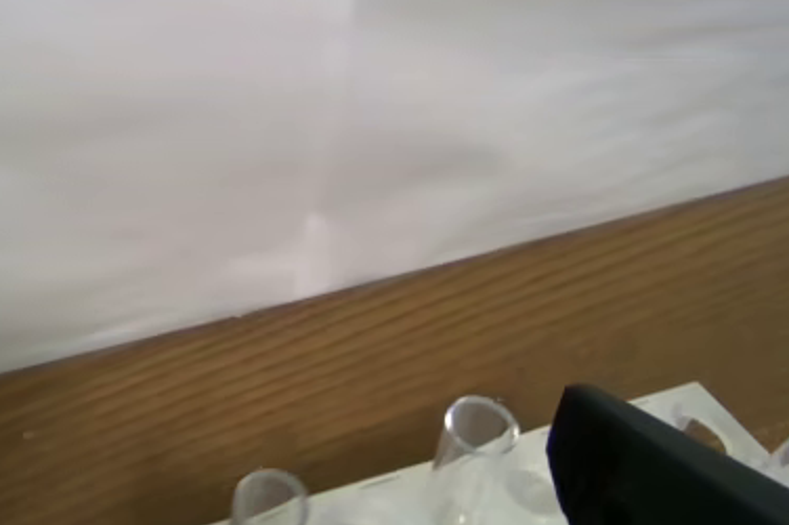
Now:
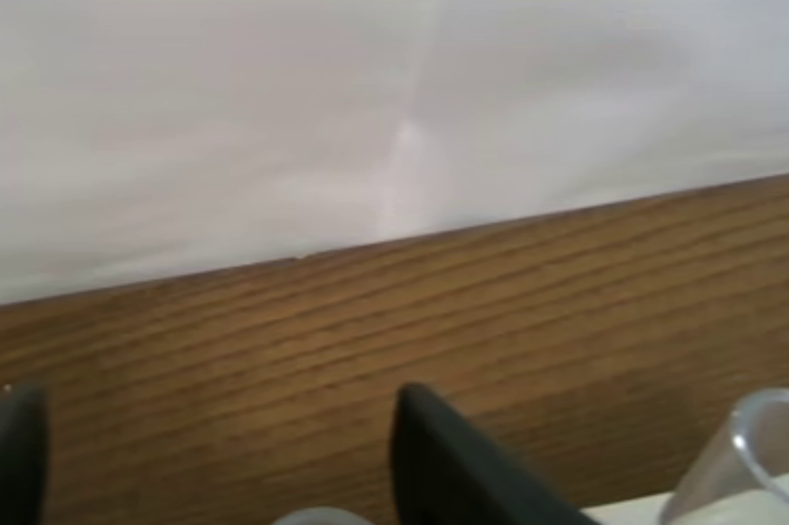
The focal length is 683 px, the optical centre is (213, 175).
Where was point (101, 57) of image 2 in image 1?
[93, 190]
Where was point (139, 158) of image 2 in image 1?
[119, 255]
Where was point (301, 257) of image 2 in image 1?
[240, 316]
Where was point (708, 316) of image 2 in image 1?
[530, 340]
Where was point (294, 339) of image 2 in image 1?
[239, 379]
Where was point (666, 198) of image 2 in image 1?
[507, 251]
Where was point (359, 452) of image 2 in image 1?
[290, 458]
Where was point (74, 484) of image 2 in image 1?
[88, 499]
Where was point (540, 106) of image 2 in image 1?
[406, 195]
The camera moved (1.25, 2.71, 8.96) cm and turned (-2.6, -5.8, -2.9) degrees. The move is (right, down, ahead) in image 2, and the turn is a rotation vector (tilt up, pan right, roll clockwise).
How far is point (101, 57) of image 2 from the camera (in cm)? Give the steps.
Match in image 1: (93, 190)
Lens distortion: small
With the camera's turn undone = (93, 190) rotated by (2.6, 5.8, 2.9) degrees = (163, 155)
Shift in y = 155 - 57 = 98 px
Pixels from centre = 155 - 175 = -20 px
Depth = (focal length × move down - pixels from centre × move ahead) / shift = (683 × 2.71 - (-20) × 8.96) / 98 = (1850.93 - (-179.2)) / 98 = 2030.13 / 98 = 20.7 cm
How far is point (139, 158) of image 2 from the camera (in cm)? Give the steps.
Match in image 1: (119, 255)
Lens distortion: small
With the camera's turn undone = (119, 255) rotated by (2.6, 5.8, 2.9) degrees = (186, 220)
Shift in y = 220 - 158 = 62 px
Pixels from centre = 220 - 175 = 45 px
Depth = (focal length × move down - pixels from centre × move ahead) / shift = (683 × 2.71 - 45 × 8.96) / 62 = (1850.93 - 403.2) / 62 = 1447.73 / 62 = 23.4 cm
